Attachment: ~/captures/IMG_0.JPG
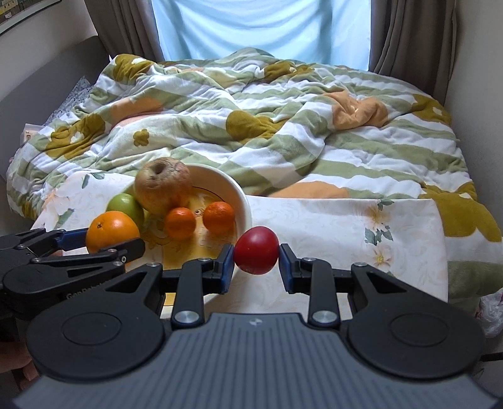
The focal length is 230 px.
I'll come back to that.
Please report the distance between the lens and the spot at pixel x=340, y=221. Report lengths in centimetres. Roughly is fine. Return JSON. {"answer_cm": 26}
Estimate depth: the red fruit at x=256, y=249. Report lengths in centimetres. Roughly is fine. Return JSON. {"answer_cm": 13}
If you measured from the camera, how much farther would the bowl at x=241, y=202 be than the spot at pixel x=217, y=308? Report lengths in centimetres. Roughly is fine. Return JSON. {"answer_cm": 4}
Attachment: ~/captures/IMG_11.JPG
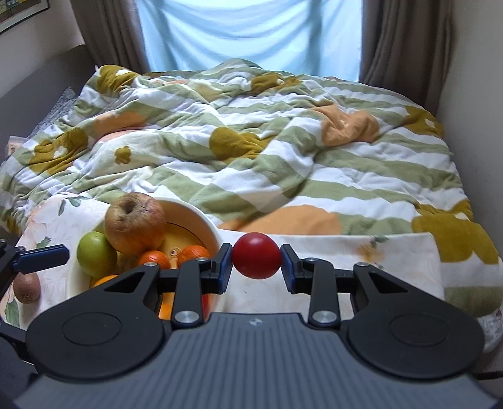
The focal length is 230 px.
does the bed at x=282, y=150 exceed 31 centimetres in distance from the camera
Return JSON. {"answer": true}
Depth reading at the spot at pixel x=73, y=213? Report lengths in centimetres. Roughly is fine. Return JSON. {"answer_cm": 30}
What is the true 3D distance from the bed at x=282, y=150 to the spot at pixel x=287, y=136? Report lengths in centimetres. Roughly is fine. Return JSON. {"answer_cm": 7}
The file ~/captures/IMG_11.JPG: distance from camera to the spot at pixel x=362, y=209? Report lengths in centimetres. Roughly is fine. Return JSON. {"answer_cm": 44}
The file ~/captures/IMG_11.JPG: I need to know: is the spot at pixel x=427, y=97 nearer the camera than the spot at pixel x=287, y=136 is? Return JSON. {"answer": false}
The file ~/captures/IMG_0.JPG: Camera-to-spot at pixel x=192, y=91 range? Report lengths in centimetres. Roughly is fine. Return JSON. {"answer_cm": 81}
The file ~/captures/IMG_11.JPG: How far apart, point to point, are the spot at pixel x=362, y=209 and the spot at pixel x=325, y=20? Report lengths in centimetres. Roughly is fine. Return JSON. {"answer_cm": 107}
